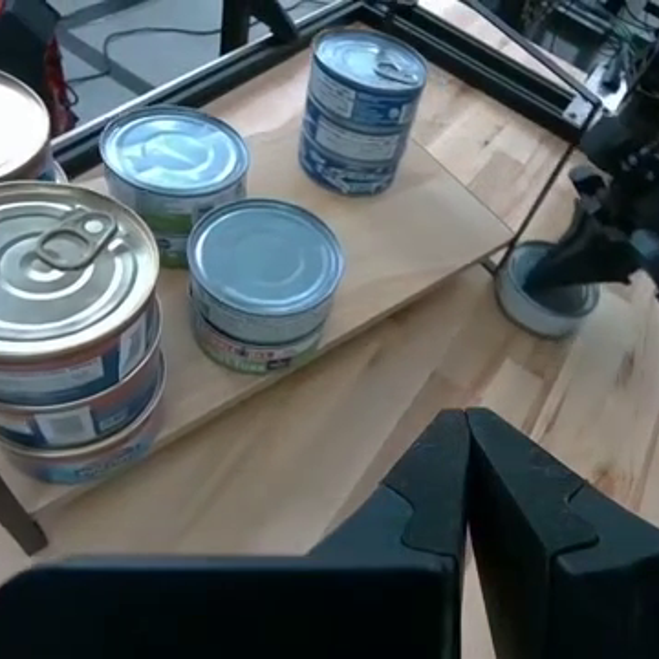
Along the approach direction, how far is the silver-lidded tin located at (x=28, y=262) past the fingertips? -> approximately 0.125 meters
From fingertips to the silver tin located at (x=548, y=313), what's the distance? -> approximately 0.399 meters
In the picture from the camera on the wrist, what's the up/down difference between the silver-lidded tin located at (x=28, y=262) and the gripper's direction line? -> 0.004 meters up
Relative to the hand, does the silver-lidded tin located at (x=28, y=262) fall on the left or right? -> left
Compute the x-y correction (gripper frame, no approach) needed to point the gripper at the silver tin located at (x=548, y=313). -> 0.099 meters right / 0.097 meters down
